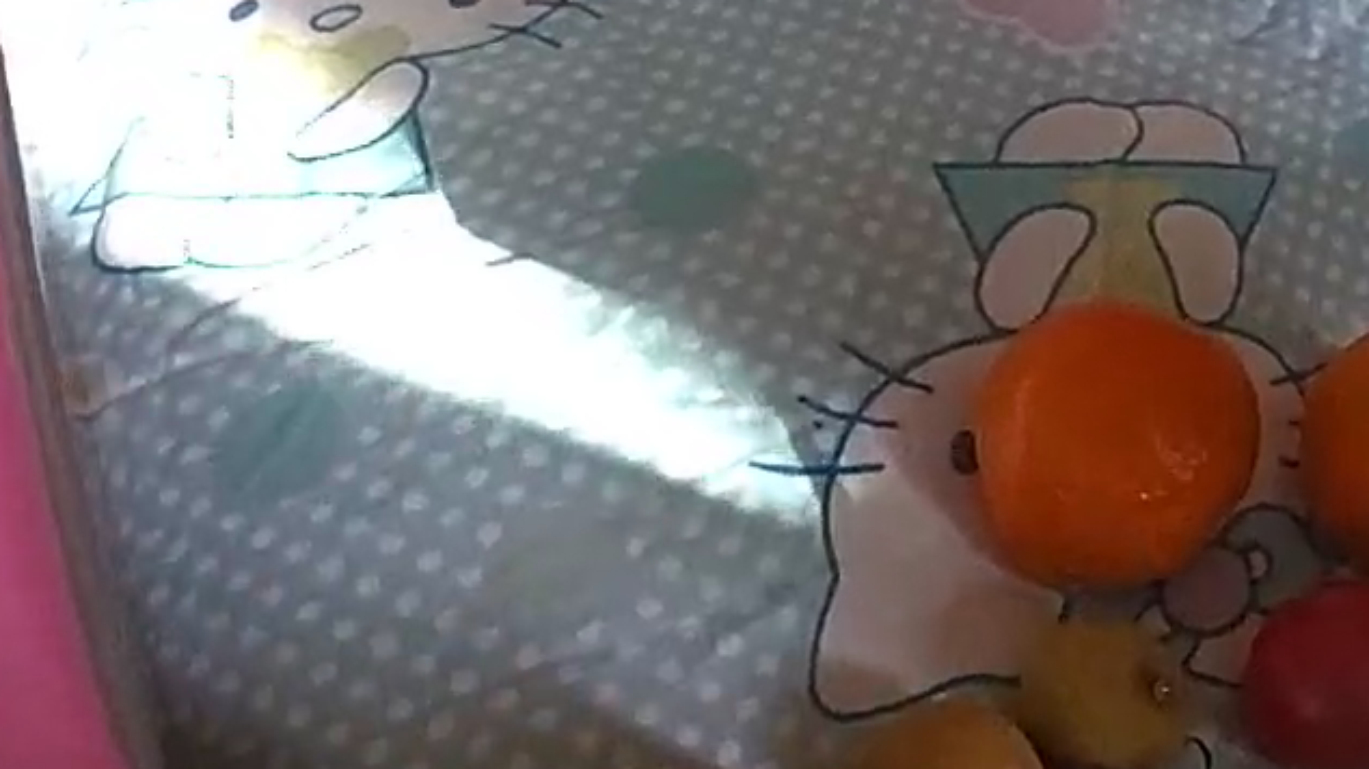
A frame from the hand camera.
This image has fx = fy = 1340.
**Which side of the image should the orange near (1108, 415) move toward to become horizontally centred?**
left

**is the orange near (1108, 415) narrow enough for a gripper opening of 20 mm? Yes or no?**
no

